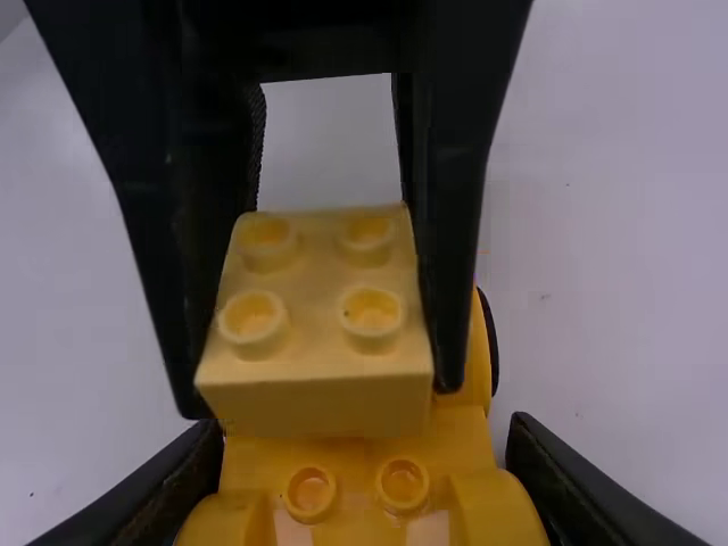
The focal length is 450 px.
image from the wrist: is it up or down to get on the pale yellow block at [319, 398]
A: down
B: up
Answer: B
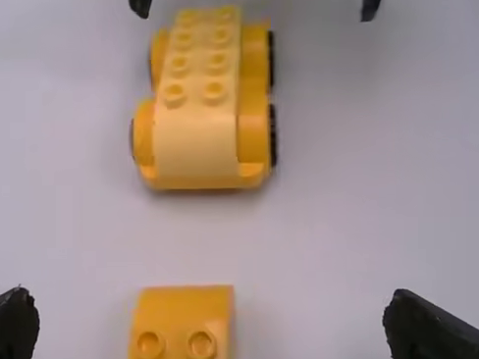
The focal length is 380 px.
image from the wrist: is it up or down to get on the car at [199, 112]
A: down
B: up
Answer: B
